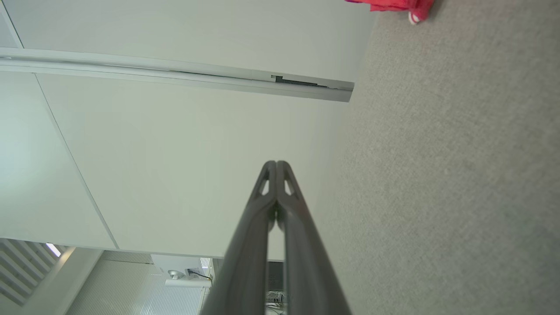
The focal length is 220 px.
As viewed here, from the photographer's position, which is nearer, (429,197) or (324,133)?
(429,197)

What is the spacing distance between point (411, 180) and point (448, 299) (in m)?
0.094

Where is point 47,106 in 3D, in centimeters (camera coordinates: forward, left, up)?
(69.5, 79.2, 16.5)

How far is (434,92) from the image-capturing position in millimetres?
177

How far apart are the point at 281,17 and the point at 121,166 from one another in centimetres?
80.2

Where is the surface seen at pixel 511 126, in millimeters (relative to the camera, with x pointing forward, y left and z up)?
(118, -135, 17)

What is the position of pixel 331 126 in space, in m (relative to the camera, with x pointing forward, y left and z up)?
(0.745, -0.182, 0.100)

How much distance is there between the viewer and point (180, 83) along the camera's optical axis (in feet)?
2.164

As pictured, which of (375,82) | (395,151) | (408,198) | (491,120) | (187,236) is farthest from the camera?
(187,236)

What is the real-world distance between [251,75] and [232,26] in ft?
0.451

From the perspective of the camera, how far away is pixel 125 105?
700mm

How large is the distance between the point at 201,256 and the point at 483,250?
1256mm

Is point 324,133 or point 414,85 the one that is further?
point 324,133

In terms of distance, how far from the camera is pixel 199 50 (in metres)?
0.613

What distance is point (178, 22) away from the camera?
22.52 inches

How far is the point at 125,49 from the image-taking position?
0.608 m

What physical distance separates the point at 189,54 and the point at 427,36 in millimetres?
611

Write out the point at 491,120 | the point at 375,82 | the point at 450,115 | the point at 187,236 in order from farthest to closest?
the point at 187,236 → the point at 375,82 → the point at 450,115 → the point at 491,120

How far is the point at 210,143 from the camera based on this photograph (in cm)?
78.4

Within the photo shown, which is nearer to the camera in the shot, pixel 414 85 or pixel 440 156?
pixel 440 156

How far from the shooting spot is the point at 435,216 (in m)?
0.165

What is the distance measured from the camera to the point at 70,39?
58.9 centimetres

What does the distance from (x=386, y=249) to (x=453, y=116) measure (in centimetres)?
14.5
